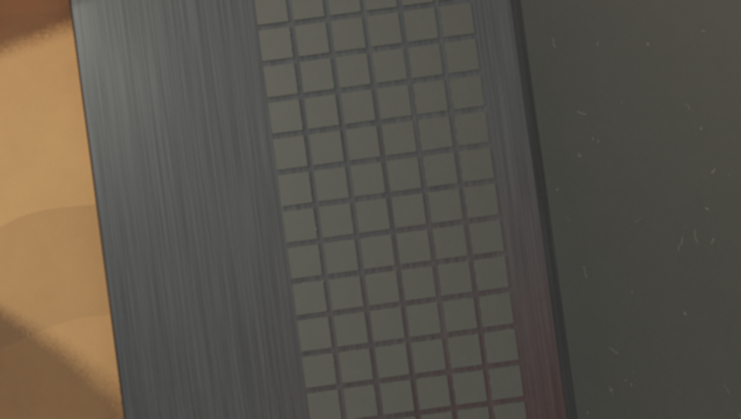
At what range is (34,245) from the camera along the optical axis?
0.383 metres

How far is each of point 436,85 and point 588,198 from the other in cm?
9.7

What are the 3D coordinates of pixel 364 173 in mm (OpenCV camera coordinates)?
(-3, -19, 370)

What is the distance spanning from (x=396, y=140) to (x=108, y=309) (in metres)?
0.178

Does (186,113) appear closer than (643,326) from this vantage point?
No

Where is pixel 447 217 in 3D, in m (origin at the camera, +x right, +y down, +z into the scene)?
(0.040, 0.004, 0.370)

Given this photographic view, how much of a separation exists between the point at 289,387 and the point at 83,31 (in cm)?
21.4

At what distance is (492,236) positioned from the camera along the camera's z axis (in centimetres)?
37.0

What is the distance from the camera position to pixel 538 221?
14.60 inches

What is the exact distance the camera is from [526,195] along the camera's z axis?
1.217 feet

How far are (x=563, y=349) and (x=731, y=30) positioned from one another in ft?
0.580

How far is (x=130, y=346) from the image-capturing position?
1.215 feet

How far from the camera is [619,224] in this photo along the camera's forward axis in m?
0.320

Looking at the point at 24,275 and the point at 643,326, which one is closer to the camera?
the point at 643,326

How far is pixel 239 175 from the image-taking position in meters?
0.371

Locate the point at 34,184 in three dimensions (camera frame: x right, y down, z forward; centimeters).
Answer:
(-18.0, -1.3, 38.3)

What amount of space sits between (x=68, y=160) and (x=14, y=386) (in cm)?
12.5

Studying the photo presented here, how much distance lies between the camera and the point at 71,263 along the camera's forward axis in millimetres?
383

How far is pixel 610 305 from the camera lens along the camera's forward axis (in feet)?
1.086

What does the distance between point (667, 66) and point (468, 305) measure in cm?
15.2
